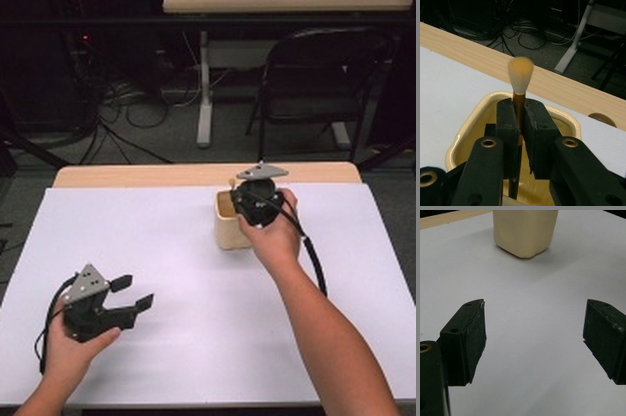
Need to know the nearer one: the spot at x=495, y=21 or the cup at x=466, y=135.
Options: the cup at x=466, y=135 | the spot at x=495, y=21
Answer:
the cup at x=466, y=135
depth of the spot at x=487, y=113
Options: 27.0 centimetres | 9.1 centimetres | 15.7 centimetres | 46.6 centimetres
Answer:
15.7 centimetres
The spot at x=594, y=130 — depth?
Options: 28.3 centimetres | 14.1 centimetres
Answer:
28.3 centimetres
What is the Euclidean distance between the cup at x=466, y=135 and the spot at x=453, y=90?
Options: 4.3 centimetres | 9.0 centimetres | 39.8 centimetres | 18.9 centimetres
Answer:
18.9 centimetres
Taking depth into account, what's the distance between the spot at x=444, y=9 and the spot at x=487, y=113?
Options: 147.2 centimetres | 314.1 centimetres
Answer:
147.2 centimetres
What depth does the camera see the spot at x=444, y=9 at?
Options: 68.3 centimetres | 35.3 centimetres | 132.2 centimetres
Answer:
132.2 centimetres
